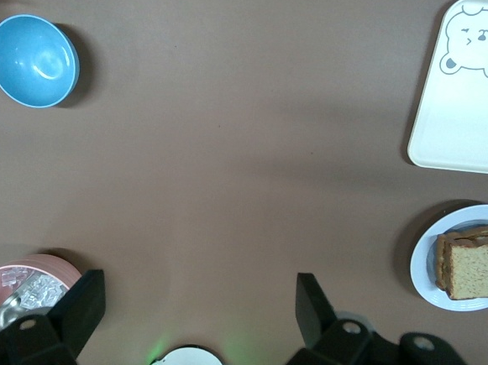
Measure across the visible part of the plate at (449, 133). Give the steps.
Actual span ≈ 25.7 cm
Edge pixels: (448, 9), (448, 169)
Span in the image = 169 - 9 = 160 px
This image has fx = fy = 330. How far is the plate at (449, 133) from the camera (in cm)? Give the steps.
Distance = focal length · actual span / span in the image = 330 · 25.7 / 160 = 53.0 cm
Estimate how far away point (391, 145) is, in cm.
55.9
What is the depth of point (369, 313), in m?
0.660
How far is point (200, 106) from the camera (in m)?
0.552
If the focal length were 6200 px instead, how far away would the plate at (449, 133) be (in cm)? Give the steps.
Distance = focal length · actual span / span in the image = 6200 · 25.7 / 160 = 995.9 cm
